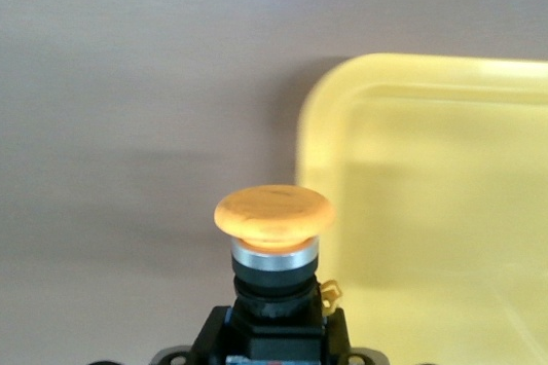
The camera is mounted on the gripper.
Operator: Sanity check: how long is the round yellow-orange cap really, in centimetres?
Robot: I make the round yellow-orange cap about 3.7 cm.
